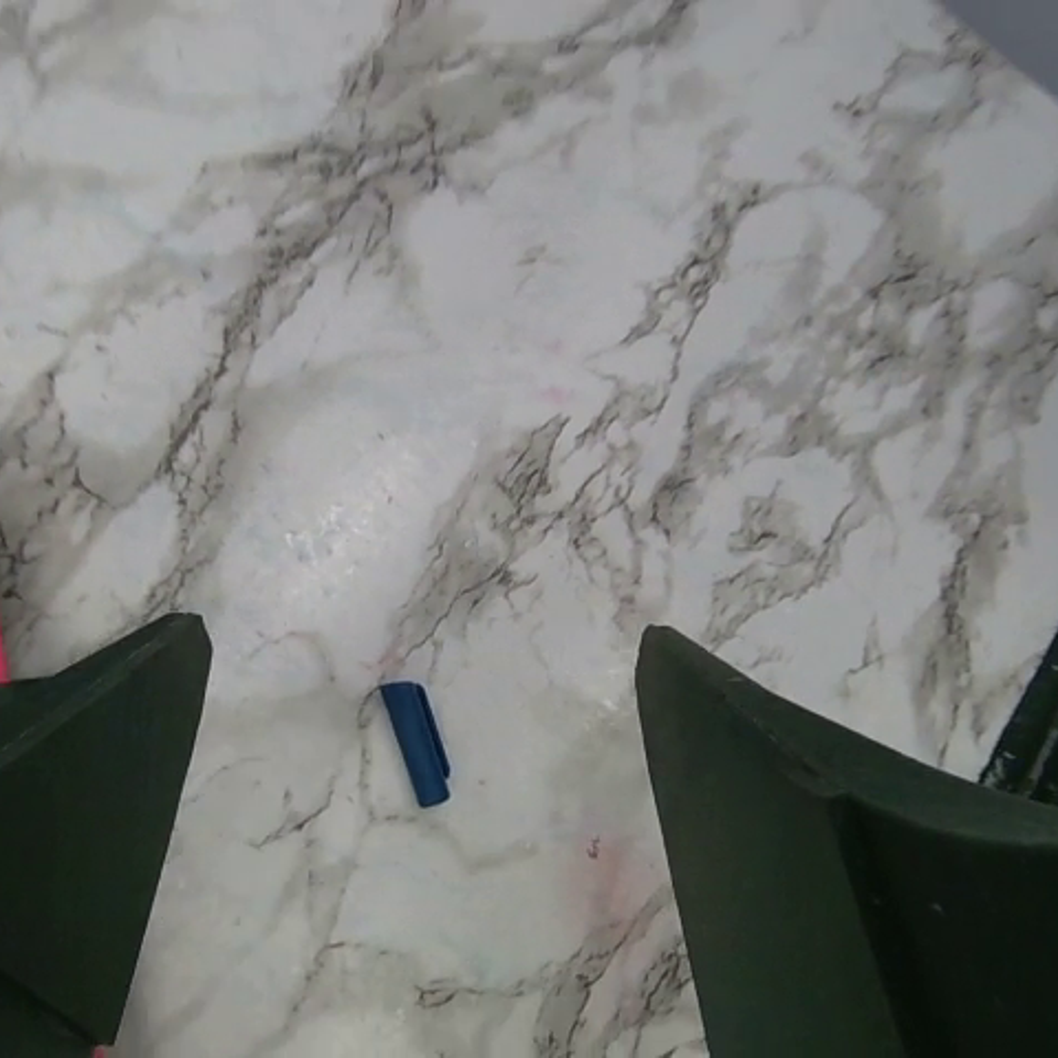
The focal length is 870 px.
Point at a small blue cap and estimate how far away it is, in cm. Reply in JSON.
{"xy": [417, 743], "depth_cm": 28.3}
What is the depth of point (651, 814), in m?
0.299
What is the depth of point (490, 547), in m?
0.310
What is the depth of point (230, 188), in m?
0.324
